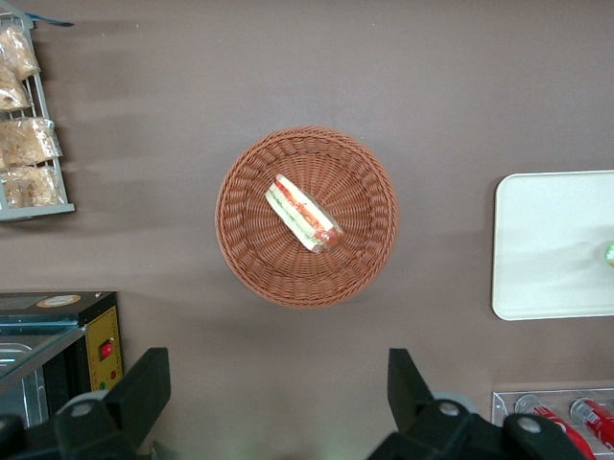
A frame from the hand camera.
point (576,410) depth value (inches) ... 26
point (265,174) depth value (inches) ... 23
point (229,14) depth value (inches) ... 23
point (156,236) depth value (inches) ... 25
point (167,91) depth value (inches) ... 23
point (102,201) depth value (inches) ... 24
